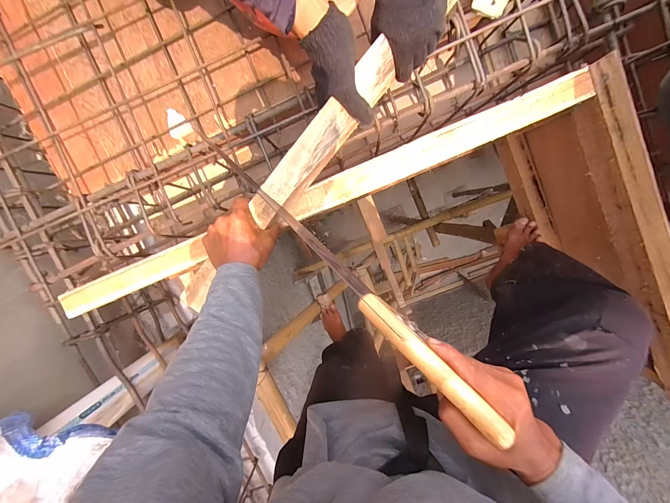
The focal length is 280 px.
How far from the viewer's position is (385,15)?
37.1 cm

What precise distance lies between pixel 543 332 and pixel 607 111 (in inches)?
14.27

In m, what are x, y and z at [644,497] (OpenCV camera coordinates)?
(1.346, 1.069, 1.225)

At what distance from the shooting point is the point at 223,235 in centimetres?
38.6

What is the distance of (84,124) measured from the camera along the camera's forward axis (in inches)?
24.23

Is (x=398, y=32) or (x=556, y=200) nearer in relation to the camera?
(x=398, y=32)

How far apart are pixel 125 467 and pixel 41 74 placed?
2.701 ft

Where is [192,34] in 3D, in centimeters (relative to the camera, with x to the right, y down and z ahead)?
(-28.6, -43.5, 56.6)

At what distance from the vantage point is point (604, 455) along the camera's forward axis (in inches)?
55.76

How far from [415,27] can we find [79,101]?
27.53 inches

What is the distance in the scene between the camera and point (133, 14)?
576 mm

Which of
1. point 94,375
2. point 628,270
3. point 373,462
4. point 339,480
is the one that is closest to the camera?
point 339,480

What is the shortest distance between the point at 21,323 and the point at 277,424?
0.615 m

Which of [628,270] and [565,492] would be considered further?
[628,270]

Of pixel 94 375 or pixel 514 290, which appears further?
pixel 94 375

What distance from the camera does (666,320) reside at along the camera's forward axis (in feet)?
1.618

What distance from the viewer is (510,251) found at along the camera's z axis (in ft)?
2.570

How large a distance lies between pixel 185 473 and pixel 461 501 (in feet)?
0.686

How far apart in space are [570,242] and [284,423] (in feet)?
2.860

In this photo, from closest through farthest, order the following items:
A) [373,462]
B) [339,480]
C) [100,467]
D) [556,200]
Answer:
[100,467], [339,480], [373,462], [556,200]

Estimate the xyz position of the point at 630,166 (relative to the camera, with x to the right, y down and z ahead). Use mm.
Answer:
(474, -136, 452)

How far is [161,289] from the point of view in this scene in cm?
80.7

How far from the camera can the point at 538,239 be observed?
2.407 ft
